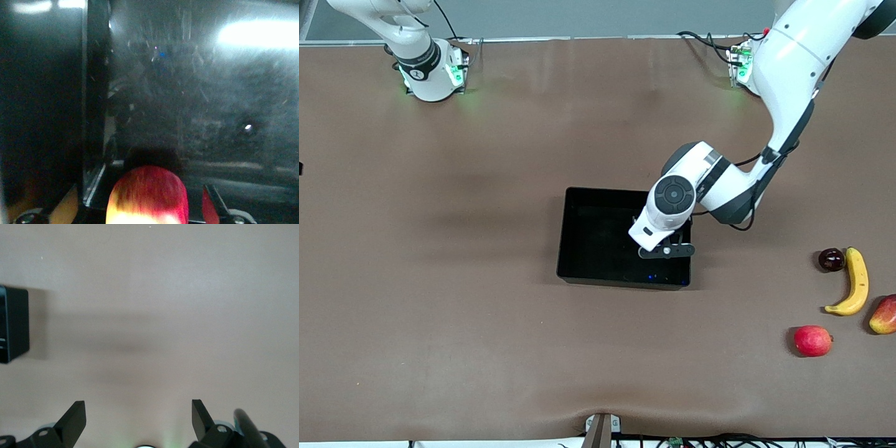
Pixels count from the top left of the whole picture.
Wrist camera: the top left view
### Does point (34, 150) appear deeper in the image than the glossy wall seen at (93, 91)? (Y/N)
N

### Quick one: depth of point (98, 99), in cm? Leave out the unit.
19.7

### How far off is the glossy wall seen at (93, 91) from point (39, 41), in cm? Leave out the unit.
7.7

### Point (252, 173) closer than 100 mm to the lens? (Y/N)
N

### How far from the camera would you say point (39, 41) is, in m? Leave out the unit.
0.122

